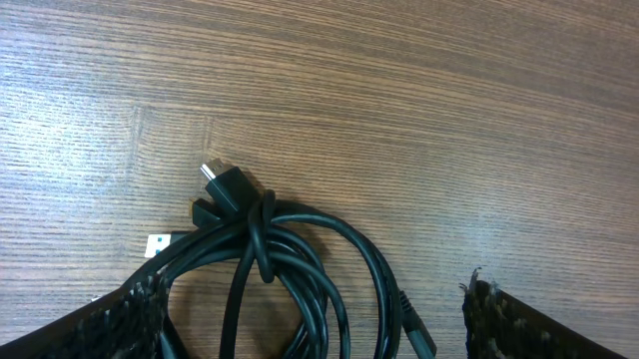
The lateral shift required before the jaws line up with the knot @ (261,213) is 2.7 centimetres to the left.
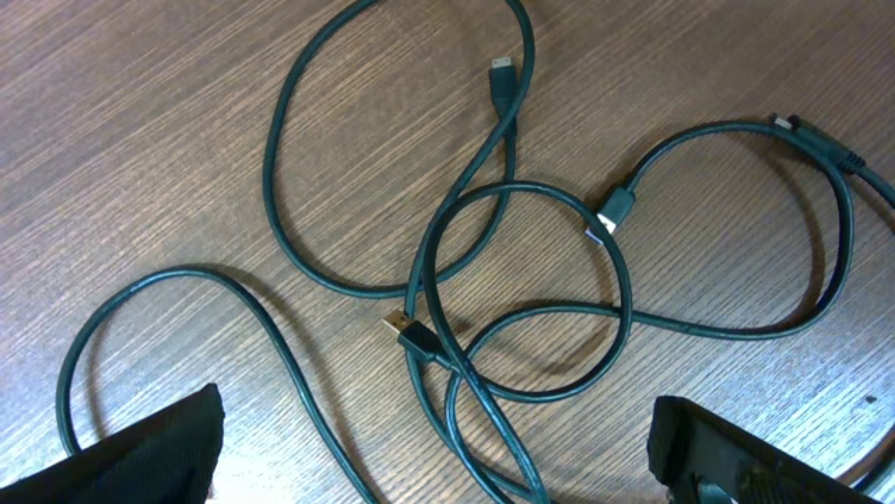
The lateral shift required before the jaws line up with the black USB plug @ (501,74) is 3.1 centimetres to the right.
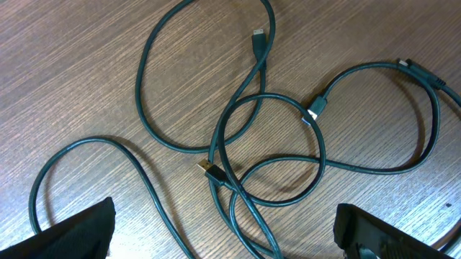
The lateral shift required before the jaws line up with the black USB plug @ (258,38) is 3.1 centimetres to the right.
